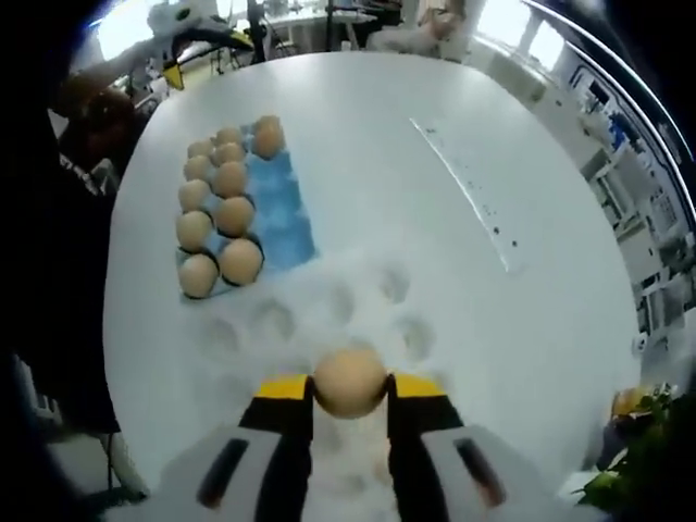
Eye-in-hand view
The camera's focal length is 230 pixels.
Between the spot at pixel (449, 302) and the spot at pixel (396, 226), the object deeper in the scene is the spot at pixel (396, 226).
In the real scene, the spot at pixel (396, 226) and the spot at pixel (449, 302) are separated by 92 millimeters, point to point.
Between the spot at pixel (202, 395) and the spot at pixel (364, 381), the one that lies farther from the camera is the spot at pixel (202, 395).
The spot at pixel (448, 173) is at a depth of 273 millimeters.
From the viewpoint of this photo, the spot at pixel (356, 284) is 187 millimeters away.
In the real scene, the spot at pixel (356, 284) and the spot at pixel (522, 343) are separated by 150 millimeters, point to point.
